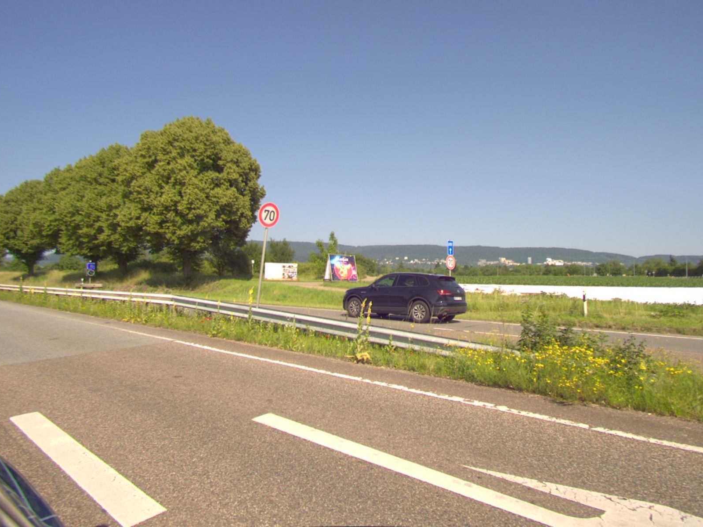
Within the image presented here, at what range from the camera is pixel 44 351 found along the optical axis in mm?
8270

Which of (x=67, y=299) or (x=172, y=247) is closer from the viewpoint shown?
(x=67, y=299)

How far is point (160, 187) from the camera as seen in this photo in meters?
38.8

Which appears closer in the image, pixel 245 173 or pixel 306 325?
pixel 306 325

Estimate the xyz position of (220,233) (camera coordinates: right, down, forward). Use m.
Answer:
(-12.32, -2.73, 41.61)

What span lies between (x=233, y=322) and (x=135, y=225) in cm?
3274

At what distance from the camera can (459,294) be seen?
1358 centimetres

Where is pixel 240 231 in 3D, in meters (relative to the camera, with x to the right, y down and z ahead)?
(-10.43, -2.98, 41.66)

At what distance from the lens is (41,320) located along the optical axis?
13.9 meters

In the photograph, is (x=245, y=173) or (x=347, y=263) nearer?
(x=347, y=263)

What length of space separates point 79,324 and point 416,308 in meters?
10.0

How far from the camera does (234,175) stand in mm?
40857

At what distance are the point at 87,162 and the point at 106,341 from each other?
62177 mm

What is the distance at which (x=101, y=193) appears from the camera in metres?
50.2

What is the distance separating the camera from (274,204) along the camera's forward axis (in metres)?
10.7

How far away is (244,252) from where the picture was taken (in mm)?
54628

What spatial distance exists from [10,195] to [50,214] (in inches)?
1359

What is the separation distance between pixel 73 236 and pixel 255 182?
2687cm

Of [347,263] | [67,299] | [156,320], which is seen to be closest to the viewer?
[156,320]

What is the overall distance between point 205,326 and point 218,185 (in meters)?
33.4

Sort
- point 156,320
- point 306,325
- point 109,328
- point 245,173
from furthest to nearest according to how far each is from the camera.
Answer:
point 245,173, point 156,320, point 109,328, point 306,325

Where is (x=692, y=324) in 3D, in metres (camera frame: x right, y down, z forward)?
(10.24, 1.79, 12.97)

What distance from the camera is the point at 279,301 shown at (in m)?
26.5
